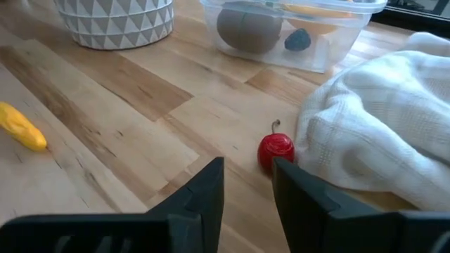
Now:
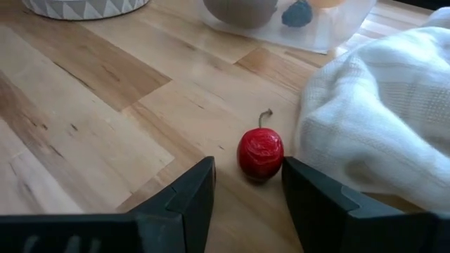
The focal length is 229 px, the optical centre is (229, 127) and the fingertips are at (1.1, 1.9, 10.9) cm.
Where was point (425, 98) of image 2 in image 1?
[398, 113]
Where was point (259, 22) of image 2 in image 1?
[265, 47]
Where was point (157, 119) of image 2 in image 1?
[184, 127]
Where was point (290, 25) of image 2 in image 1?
[292, 50]
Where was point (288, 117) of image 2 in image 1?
[291, 125]
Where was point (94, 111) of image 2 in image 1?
[134, 121]
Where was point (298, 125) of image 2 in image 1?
[299, 131]
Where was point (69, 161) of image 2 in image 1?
[119, 158]
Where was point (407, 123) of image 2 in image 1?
[389, 127]
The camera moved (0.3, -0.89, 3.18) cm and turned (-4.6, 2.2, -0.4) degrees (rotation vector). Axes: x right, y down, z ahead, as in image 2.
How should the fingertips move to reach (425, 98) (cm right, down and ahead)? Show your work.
In image 1: (398, 113)
Lens distortion: small
With the camera's turn undone = (398, 113) rotated by (4.6, -2.2, 0.4) degrees = (386, 96)
Shift in x = 386 - 425 = -39 px
Pixels from centre = 386 - 229 = 157 px
Depth = (focal length * move right - pixels from centre * move ahead) / shift = (229 * 0.3 - 157 * 3.18) / (-39) = (68.7 - 499.26) / (-39) = -430.56 / (-39) = 11.0 cm
Right of the camera ~ 9.6 cm
Down from the camera ~ -1.4 cm
Offset = (right, down, depth) - fingertips = (9.6, -1.4, 11.0) - (1.1, 1.9, 10.9) = (8.5, -3.3, 0.1) cm
If I closed now, would that point be between the fingertips? no
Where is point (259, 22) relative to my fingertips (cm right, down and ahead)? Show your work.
In image 1: (265, 47)
Lens distortion: small
With the camera's turn undone = (265, 47) rotated by (4.6, -2.2, 0.4) degrees = (258, 26)
Shift in y = 26 - 22 = 4 px, too small to triangulate
Estimated depth ~ 19.0 cm
Right of the camera = (x - centre x) * depth / focal length = (259 - 229) * 19.0 / 229 = 2.5 cm
Down from the camera = (y - centre y) * depth / focal length = (22 - 127) * 19.0 / 229 = -8.7 cm
Offset = (right, down, depth) - fingertips = (2.5, -8.7, 19.0) - (1.1, 1.9, 10.9) = (1.4, -10.6, 8.1) cm
If I closed now, would that point be between the fingertips? no
